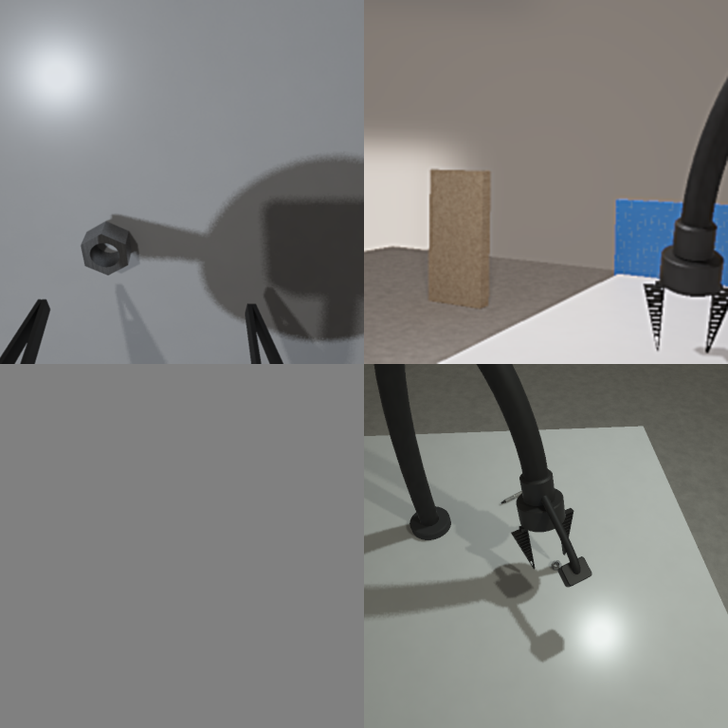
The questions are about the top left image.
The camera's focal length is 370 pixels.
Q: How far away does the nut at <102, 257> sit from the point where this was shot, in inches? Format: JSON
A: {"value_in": 6.5}
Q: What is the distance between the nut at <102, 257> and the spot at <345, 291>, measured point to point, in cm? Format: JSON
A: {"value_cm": 11.6}
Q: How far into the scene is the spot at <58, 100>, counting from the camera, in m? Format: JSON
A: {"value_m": 0.138}
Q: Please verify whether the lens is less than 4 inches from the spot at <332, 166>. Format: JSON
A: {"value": false}
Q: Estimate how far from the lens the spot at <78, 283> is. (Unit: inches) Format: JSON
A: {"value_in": 7.0}
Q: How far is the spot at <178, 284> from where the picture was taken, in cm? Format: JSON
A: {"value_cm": 17.7}
